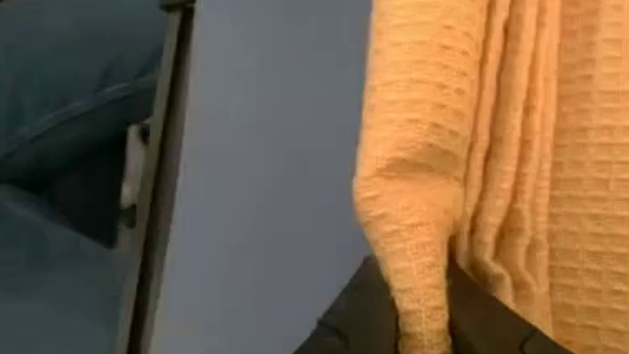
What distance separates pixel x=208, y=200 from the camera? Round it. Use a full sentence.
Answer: In this image, the depth of pixel x=208, y=200 is roughly 15 centimeters.
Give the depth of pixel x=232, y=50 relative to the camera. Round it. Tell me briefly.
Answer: The distance from the camera to pixel x=232, y=50 is 16 centimeters.
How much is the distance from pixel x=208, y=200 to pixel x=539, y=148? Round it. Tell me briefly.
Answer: The estimated distance from pixel x=539, y=148 to pixel x=208, y=200 is 9 centimeters.
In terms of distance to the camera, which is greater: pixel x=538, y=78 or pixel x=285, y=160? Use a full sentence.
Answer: In this photo, of pixel x=538, y=78 and pixel x=285, y=160, the more distant one is pixel x=285, y=160.
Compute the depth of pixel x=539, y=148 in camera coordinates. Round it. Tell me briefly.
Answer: Looking through the camera, pixel x=539, y=148 is about 10 centimeters away.
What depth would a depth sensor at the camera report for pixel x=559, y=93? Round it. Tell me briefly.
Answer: Looking through the camera, pixel x=559, y=93 is about 10 centimeters away.
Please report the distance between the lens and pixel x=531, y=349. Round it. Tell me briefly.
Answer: The camera depth at pixel x=531, y=349 is 6 centimeters.
